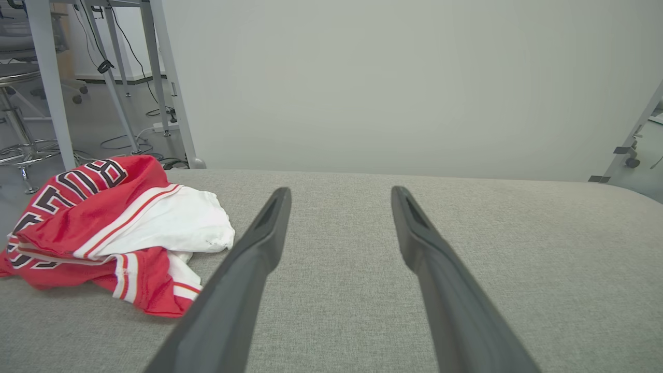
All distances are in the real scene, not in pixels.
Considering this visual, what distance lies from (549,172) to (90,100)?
3028 mm

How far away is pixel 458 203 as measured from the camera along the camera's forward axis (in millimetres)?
394

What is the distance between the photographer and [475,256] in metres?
0.29

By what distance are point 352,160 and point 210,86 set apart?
41.4 centimetres

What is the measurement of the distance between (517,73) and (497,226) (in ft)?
1.38

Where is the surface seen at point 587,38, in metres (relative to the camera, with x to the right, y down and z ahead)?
(0.554, -0.301, 0.516)

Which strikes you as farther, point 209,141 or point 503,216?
point 209,141

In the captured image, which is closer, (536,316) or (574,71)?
(536,316)

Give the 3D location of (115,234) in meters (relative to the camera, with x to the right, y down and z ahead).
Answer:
(-0.209, 0.056, 0.238)

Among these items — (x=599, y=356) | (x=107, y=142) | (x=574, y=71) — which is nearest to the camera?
(x=599, y=356)

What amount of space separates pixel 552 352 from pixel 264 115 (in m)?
0.66

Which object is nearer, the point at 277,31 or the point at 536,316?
the point at 536,316

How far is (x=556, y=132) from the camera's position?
629 mm

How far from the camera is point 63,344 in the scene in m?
0.19

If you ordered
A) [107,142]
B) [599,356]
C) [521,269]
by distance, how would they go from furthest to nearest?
1. [107,142]
2. [521,269]
3. [599,356]

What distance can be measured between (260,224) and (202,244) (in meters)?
0.22

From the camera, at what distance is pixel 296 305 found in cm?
23.5

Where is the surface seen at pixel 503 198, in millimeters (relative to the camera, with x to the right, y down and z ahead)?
(291, 36, 422)

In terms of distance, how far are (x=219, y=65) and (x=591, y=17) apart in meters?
0.82

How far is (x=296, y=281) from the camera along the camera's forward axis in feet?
0.84

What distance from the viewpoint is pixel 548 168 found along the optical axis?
68.3 cm

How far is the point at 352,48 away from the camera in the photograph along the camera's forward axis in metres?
0.56

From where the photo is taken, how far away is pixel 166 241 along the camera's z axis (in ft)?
0.82
